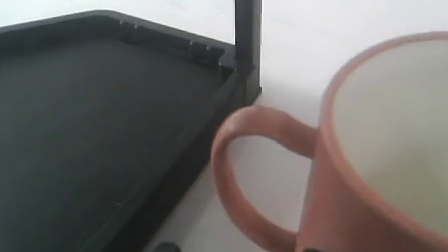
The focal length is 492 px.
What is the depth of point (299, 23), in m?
0.324
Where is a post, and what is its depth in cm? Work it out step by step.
Position in the image: (247, 3)
Edge pixels: (235, 18), (260, 18)
Span in pixels = 260 - 235 = 25 px
Physical span ≈ 1.2 cm
Depth = focal length × physical span / span in pixels = 492 × 1.2 / 25 = 23.6 cm
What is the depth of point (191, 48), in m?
0.269
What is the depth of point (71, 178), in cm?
21.4
